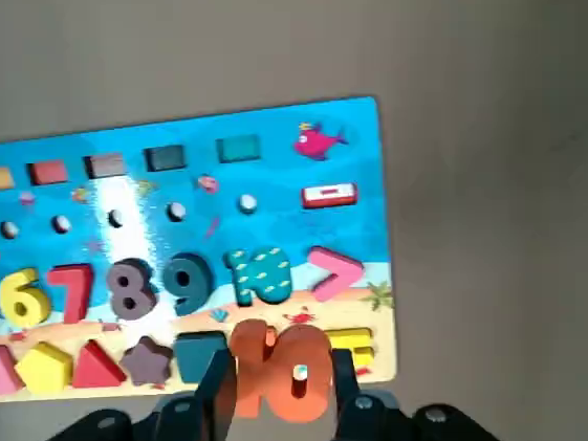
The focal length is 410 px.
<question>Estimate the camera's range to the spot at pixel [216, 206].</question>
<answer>9.6 in</answer>
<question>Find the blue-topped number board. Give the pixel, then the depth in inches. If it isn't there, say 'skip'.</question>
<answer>[182, 242], 9.9 in</answer>
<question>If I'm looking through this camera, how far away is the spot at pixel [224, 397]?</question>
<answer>5.1 in</answer>
